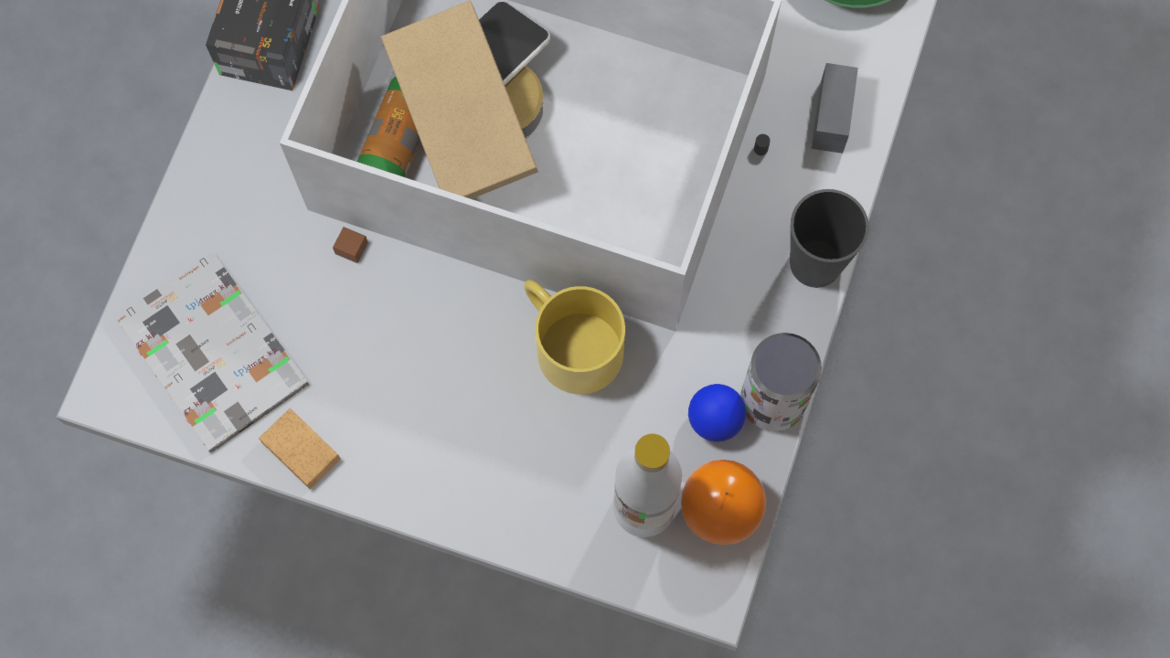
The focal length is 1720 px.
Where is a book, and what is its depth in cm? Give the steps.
Location: (211, 352)
Edges: (164, 283), (259, 418)
Apparent size = √((259 - 164)² + (418 - 283)²) = 165 px
Physical size ≈ 17.3 cm
Distance = focal length · physical size / apparent size = 1720 · 17.3 / 165 = 180.3 cm
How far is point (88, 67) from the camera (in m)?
2.686
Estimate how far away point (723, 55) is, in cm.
179.5
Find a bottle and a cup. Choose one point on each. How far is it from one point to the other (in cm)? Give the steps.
Bottle: pixel (647, 487), depth ≈ 151.2 cm
Cup: pixel (825, 236), depth ≈ 174.8 cm
Difference in the image plane ≈ 30.1 cm
Depth difference = 174.8 - 151.2 = 23.6 cm
Straight-line distance = √(difference in the image plane² + depth difference²) = √(30.1² + 23.6²) = 38.2 cm
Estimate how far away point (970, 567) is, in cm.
244.4
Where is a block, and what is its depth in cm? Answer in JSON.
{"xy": [350, 245], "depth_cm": 174.2}
